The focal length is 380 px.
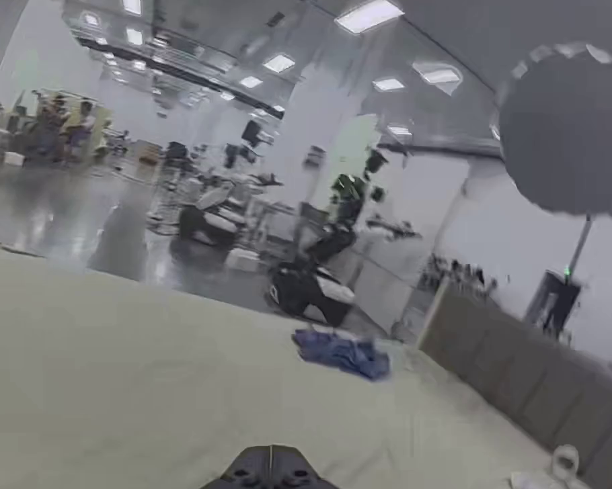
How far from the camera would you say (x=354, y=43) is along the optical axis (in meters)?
6.515

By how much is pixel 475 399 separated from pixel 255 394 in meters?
0.963

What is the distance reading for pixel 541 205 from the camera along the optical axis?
1.686 meters

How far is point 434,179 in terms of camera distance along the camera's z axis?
3701 mm

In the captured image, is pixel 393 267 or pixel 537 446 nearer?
pixel 537 446

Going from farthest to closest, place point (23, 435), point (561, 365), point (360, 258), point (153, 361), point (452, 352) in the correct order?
point (360, 258)
point (452, 352)
point (561, 365)
point (153, 361)
point (23, 435)

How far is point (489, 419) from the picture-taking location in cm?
112.8

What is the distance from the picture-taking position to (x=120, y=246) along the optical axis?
10.237 feet

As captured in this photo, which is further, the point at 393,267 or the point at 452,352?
the point at 393,267

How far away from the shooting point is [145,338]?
0.799m

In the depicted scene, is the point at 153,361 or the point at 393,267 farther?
the point at 393,267

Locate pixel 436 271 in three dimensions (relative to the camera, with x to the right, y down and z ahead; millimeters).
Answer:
(1156, 224, 3275)

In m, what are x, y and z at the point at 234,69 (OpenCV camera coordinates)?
(-1.597, -4.148, 8.336)

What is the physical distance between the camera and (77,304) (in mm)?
805

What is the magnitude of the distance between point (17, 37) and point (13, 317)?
23.847ft

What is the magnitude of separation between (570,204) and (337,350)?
132.6 centimetres

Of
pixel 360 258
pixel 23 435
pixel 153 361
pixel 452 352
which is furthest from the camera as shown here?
pixel 360 258

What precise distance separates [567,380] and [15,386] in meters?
1.506

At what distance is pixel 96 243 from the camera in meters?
2.944

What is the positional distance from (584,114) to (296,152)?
5668 millimetres

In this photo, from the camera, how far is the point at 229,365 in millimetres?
849

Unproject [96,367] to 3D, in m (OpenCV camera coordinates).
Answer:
(-0.383, 0.221, 0.604)

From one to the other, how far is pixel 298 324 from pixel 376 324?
8.567ft
